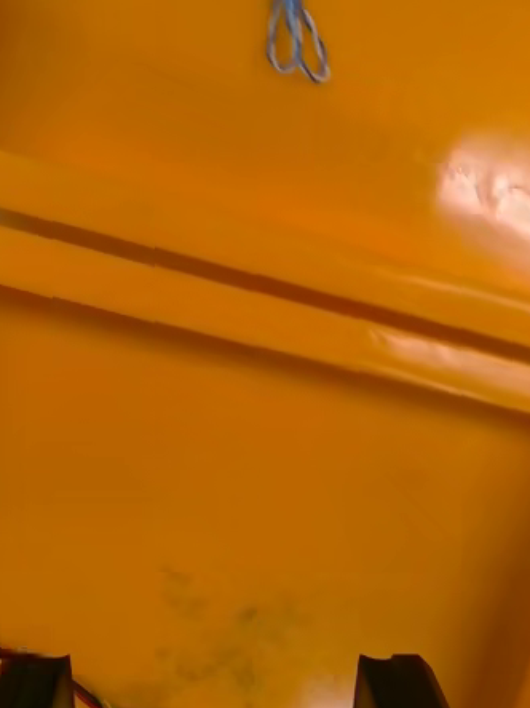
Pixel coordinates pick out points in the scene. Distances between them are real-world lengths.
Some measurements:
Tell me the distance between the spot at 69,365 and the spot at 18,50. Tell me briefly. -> roughly 11.2cm
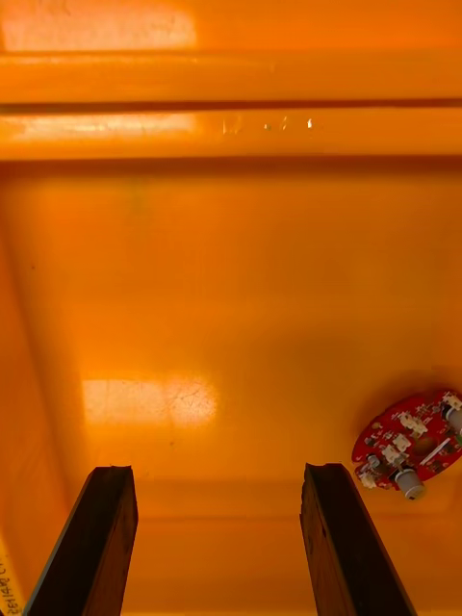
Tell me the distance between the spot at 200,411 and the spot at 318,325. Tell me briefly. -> roughly 9.7cm
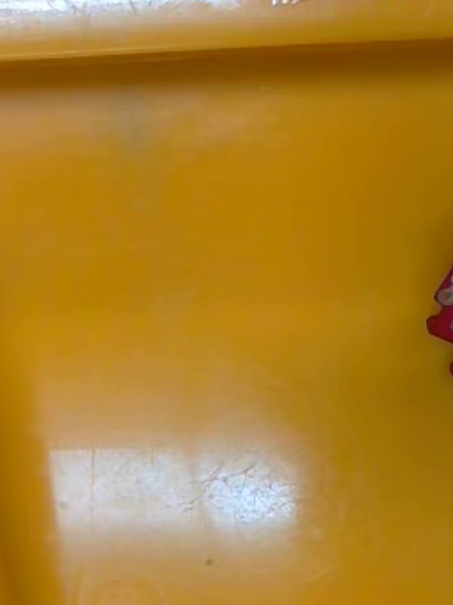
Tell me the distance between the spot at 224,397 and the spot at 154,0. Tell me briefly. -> roughly 14.0cm
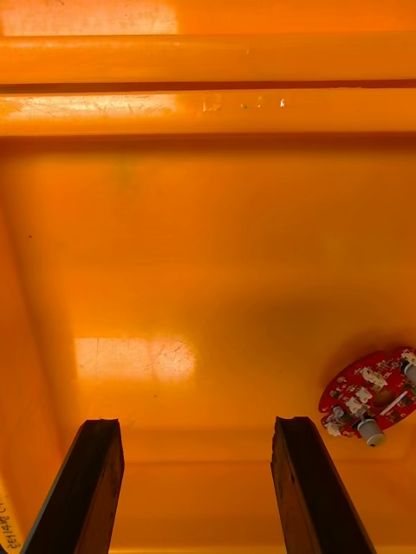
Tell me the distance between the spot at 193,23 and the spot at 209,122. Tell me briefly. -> roughly 7.9cm
